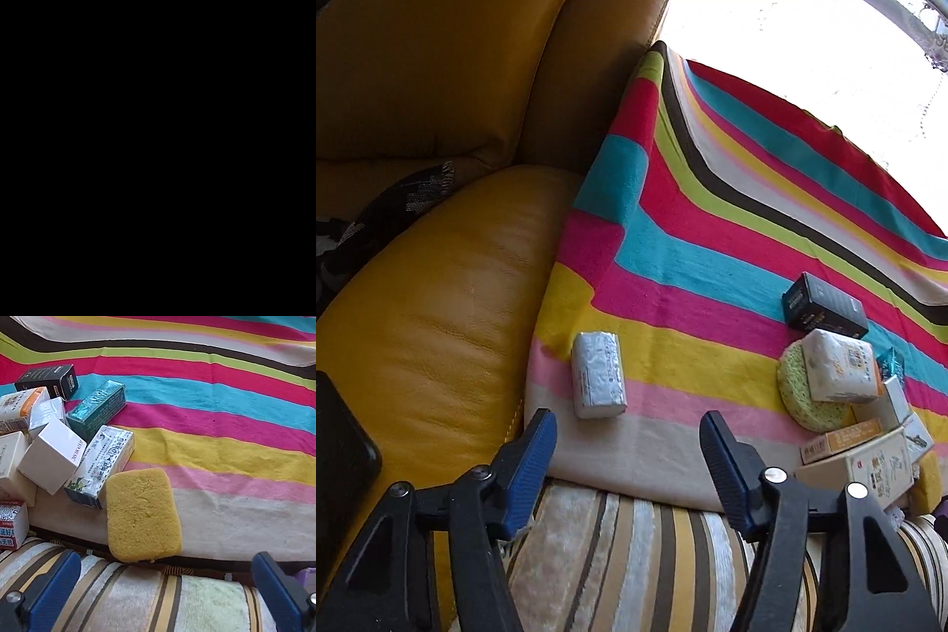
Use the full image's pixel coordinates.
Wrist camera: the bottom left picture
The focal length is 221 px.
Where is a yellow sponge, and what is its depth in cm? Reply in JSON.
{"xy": [142, 512], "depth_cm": 14.9}
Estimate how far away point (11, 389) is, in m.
0.28
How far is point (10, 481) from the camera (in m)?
0.14
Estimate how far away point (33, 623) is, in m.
0.06
